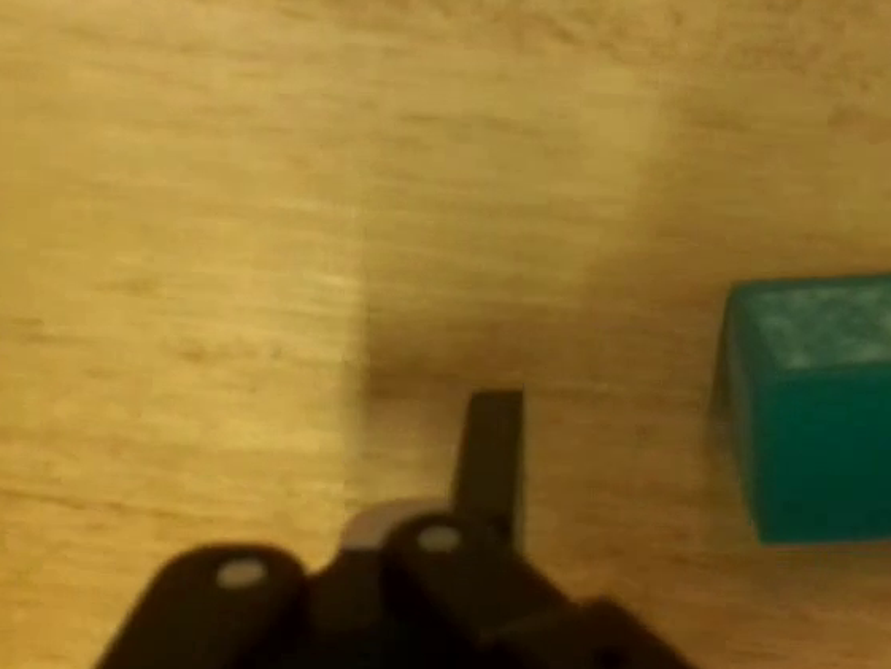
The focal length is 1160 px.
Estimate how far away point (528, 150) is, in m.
0.16
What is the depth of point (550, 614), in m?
0.10
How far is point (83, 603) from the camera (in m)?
0.20
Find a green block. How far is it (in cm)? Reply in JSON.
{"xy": [872, 378], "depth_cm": 14.1}
